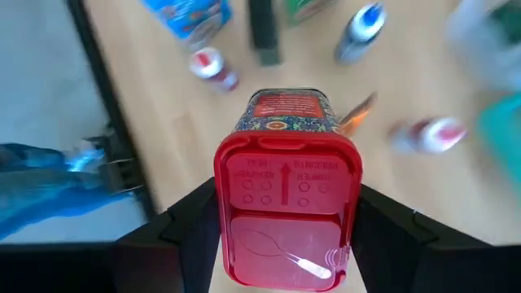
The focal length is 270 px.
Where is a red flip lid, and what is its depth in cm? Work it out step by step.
Location: (286, 213)
Opposite edges: (220, 207), (354, 213)
Size in the image = sqrt((354 - 220)^2 + (213 - 207)^2) = 134 px
Physical size ≈ 4.4 cm
Distance from the camera = focal length * physical size / size in the image = 270 * 4.4 / 134 = 8.9 cm
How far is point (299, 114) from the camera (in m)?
0.104
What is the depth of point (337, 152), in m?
0.079
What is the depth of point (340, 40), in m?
0.322
